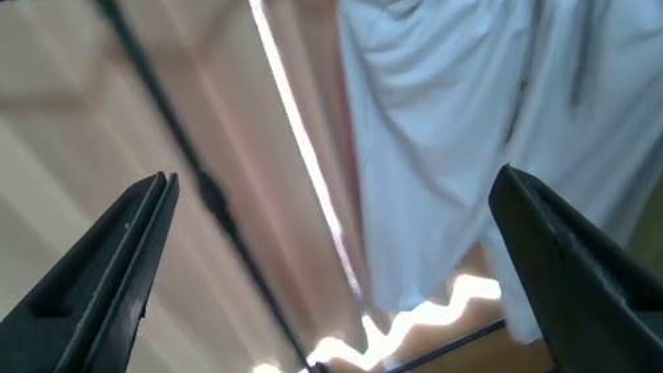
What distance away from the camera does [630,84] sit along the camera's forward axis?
1.726 feet

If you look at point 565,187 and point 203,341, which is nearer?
point 565,187

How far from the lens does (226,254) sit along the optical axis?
0.878m

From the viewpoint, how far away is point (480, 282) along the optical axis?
4.077ft

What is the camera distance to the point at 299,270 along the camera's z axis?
1.030 metres

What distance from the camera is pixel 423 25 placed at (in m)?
0.597

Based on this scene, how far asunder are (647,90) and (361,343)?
0.913 m

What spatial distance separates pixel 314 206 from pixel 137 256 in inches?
29.13

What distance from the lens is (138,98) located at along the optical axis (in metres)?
0.614

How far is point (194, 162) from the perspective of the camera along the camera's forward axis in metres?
0.523

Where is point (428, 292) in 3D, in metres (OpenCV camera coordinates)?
(0.220, 0.242, 1.004)

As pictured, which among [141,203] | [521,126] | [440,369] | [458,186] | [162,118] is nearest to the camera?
[141,203]

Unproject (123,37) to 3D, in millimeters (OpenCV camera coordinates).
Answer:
(-203, -146, 419)

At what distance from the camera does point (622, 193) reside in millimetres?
628

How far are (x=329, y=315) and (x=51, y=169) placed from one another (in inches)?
30.01

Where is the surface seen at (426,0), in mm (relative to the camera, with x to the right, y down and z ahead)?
(120, -238, 579)

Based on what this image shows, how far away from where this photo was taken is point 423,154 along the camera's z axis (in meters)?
0.747

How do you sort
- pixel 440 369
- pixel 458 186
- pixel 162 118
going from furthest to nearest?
pixel 440 369, pixel 458 186, pixel 162 118

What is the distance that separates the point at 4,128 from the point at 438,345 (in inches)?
42.75

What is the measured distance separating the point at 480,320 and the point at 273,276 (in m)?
0.591

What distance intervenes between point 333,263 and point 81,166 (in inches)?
21.75

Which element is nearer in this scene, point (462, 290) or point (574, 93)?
point (574, 93)

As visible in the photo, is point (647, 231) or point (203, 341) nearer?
point (647, 231)
